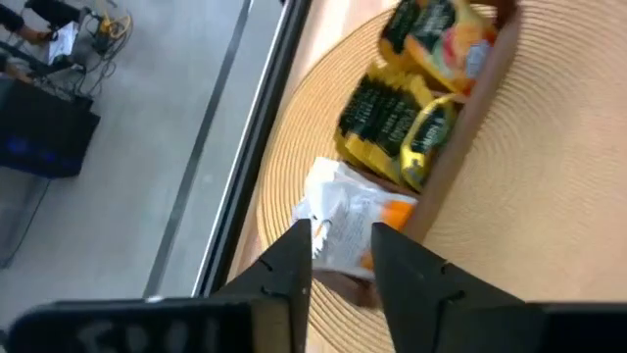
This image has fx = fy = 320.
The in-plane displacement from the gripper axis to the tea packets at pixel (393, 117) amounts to 0.042 m right and 0.021 m up.
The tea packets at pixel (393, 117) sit 0.131 m from the gripper's fingertips.
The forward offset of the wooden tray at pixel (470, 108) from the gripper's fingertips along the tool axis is 0.129 m.
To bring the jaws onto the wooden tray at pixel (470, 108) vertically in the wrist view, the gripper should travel 0.027 m up.
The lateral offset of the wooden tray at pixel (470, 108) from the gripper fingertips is 0.098 m right.
